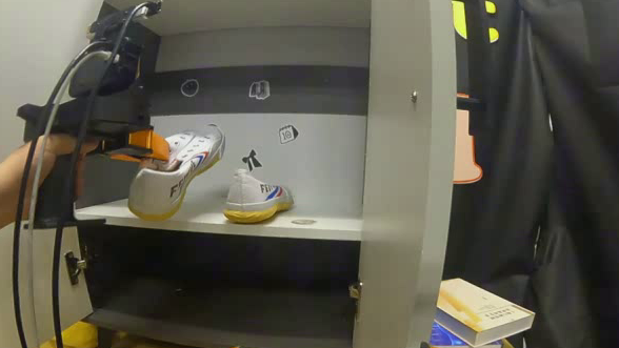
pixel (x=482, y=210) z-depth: 92 centimeters
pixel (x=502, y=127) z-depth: 92 centimeters
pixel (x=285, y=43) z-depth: 68 centimeters
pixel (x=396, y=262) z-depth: 23 centimeters
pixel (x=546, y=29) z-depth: 81 centimeters
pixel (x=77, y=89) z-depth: 28 centimeters
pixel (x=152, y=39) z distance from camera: 65 centimeters
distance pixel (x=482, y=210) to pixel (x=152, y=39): 104 centimeters
